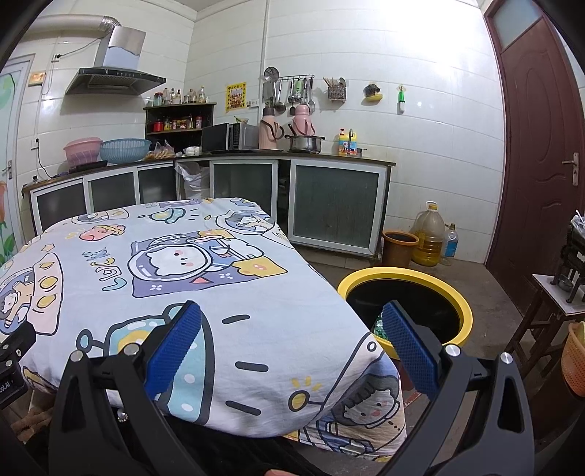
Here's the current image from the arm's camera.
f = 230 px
How far from the camera would you say pixel (140, 136) is, in cm? Tell me briefly. It's 185cm away.
Tell me the depth offset from pixel (360, 348) to pixel (397, 118). Report lengths in cm. Tell me briefly. Close to 133cm.
In this picture, how far from the camera is pixel (386, 59), in cm? Tell me briefly. Pixel (386, 59) sits about 138cm away.
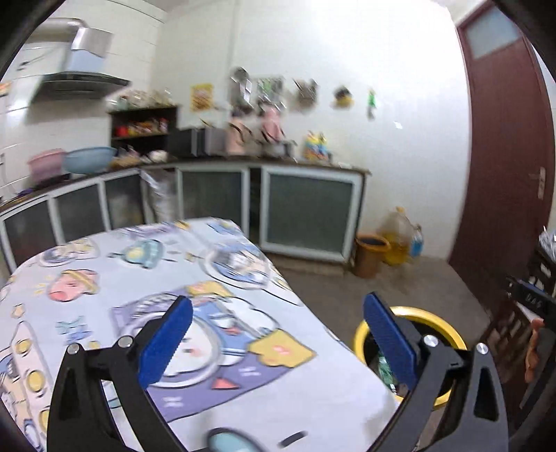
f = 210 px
How far from the camera would you say pixel (368, 250) is, in cm? Tell me briefly. It's 135cm away.
In this picture, how far from the camera is pixel (442, 128), in cm? Tell me briefly. Pixel (442, 128) sits about 132cm away.
